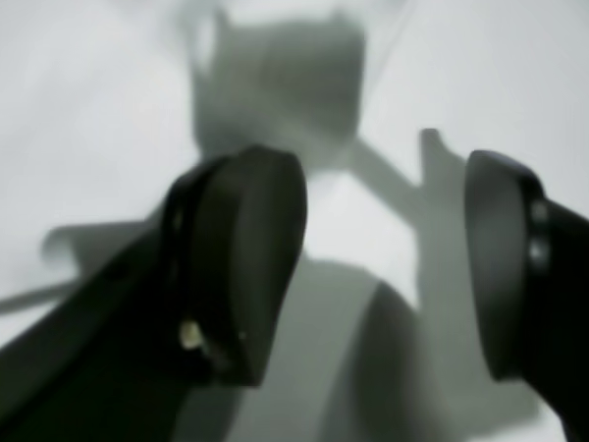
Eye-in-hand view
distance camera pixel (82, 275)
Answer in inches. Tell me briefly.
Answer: The camera is separated from pixel (82, 275) by 5.6 in.
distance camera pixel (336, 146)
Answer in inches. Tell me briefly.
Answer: From the lens, pixel (336, 146) is about 6.1 in away.
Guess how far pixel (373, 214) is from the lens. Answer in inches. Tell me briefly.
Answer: In camera coordinates, pixel (373, 214) has a depth of 6.1 in.
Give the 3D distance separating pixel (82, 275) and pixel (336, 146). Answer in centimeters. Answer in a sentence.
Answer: The direct distance between pixel (82, 275) and pixel (336, 146) works out to 7.5 cm.
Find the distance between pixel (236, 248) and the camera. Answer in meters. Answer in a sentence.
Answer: The estimated depth of pixel (236, 248) from the camera is 0.086 m.
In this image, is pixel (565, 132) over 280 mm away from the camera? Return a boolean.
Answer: False
